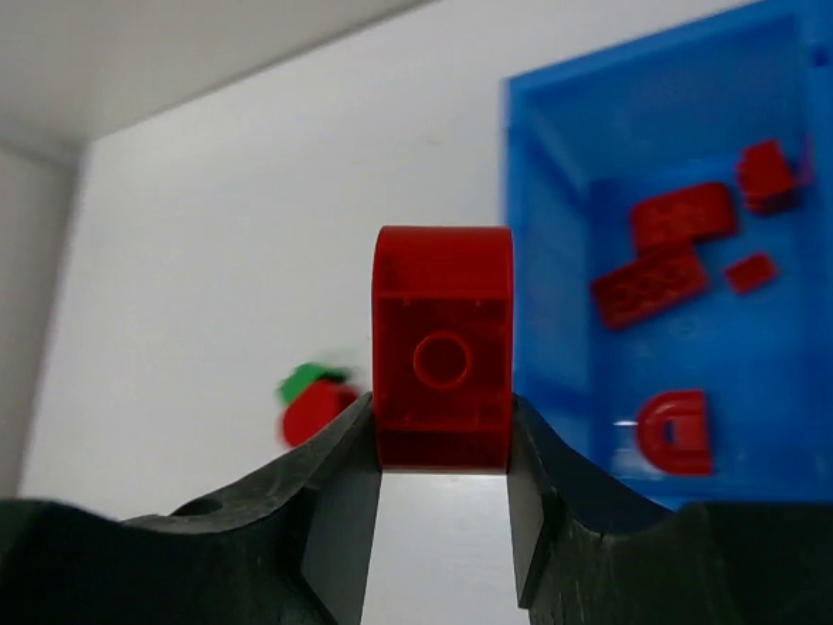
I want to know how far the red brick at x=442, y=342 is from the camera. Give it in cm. Around 12.8 cm.
